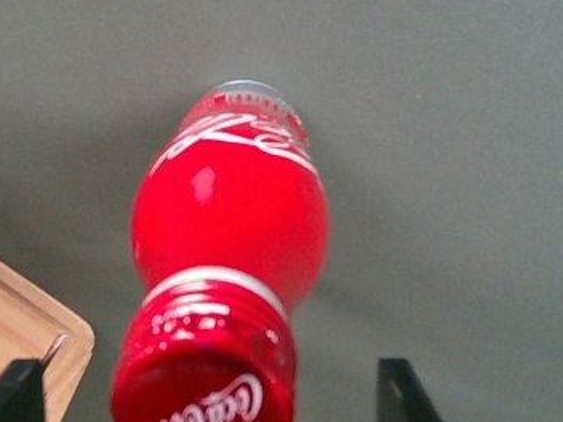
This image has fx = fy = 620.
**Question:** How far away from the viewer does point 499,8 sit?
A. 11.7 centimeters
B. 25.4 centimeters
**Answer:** B

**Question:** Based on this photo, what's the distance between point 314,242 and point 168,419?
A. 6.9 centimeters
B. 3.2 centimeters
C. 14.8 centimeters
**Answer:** A

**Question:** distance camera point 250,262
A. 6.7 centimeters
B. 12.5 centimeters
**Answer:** B

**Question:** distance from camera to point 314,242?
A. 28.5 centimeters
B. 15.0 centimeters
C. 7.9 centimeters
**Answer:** B

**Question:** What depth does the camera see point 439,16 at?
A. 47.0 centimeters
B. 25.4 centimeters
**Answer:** B

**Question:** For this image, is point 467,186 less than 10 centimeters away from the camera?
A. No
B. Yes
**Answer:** A

